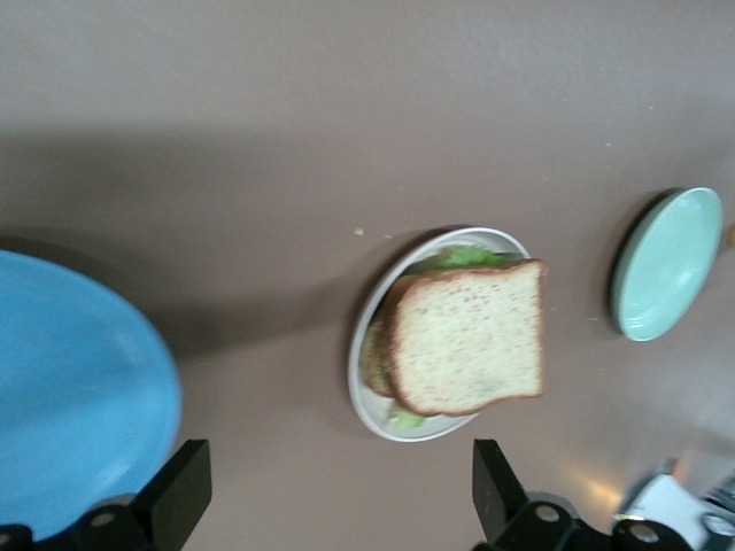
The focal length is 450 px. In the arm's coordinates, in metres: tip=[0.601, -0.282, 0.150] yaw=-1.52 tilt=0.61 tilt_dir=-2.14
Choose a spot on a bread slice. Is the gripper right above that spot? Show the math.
Bread slice: at (463, 326)
Going straight down, the gripper lands at: (231, 288)
Gap right in the picture ≈ 0.156 m
Gap up in the picture ≈ -0.052 m
Picture right, in the arm's axes = (cos(yaw), sin(yaw)) = (cos(-1.52), sin(-1.52)) = (0.051, -0.999)
Picture up, in the arm's axes = (-sin(yaw), cos(yaw)) = (0.999, 0.051)
Move = gap right × picture right + gap up × picture up = 0.156 × (0.051, -0.999) + (-0.052) × (0.999, 0.051) = (-0.044, -0.158) m
Target = tip + move = (0.601, -0.282) + (-0.044, -0.158) = (0.557, -0.440) m
Distance to move = √((-0.044)² + (-0.158)²) = 0.164 m
Lined up (within 0.02 m)? 0.164 ≥ 0.02, so no
